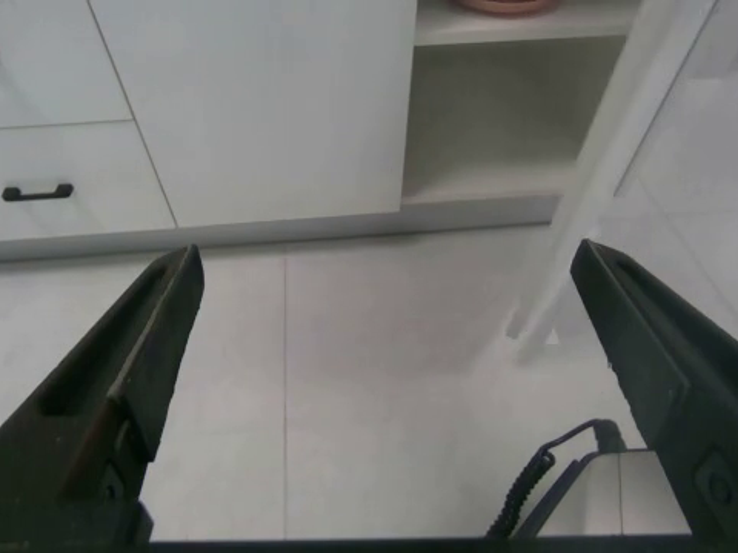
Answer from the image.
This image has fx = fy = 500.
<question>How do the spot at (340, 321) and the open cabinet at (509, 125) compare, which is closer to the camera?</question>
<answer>Going with the spot at (340, 321).</answer>
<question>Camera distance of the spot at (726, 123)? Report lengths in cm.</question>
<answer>The spot at (726, 123) sits about 134.4 centimeters away.</answer>
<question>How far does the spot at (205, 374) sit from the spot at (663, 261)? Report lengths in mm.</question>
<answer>About 888 millimeters, straight-line.</answer>
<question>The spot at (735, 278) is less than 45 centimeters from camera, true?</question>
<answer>No</answer>
